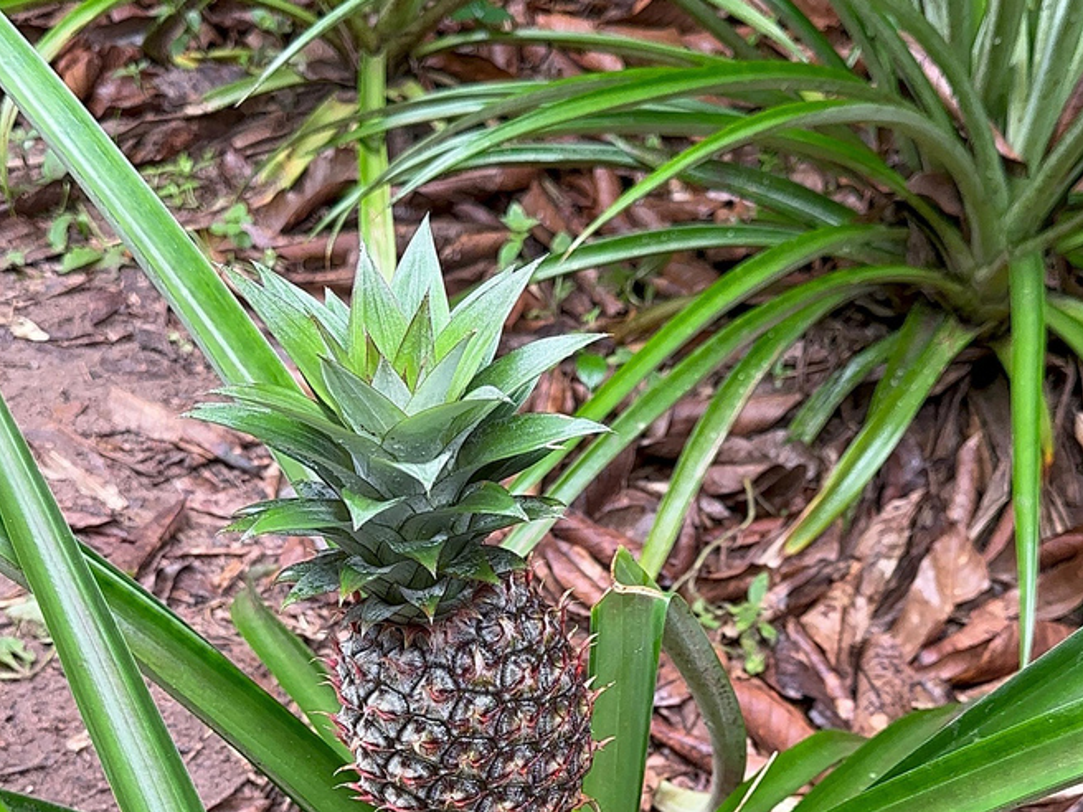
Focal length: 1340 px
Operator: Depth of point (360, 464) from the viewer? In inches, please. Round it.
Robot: The depth is 22 inches.
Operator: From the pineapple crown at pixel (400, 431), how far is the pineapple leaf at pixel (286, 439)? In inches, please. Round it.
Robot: Approximately 2 inches.
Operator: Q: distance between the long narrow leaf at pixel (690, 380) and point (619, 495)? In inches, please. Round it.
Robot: About 8 inches, straight-line.
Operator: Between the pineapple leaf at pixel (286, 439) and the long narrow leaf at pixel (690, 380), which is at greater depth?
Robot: The long narrow leaf sits farther back.
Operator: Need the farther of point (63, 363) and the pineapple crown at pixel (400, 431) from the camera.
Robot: Point (63, 363) is farther.
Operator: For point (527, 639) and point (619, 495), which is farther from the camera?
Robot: Point (619, 495), I'd say.
